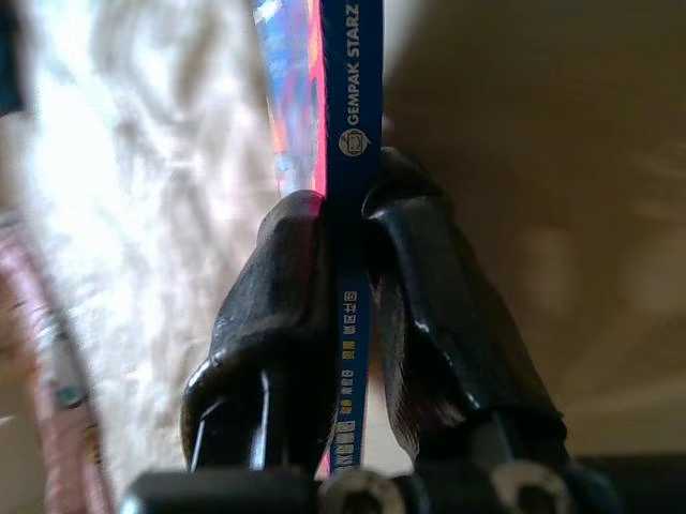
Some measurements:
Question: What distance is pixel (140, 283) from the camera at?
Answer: 47 cm

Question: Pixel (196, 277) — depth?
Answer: 36 cm

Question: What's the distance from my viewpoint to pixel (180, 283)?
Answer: 38 cm

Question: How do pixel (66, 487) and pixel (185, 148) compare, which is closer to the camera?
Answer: pixel (185, 148)

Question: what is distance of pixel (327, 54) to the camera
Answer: 7 cm

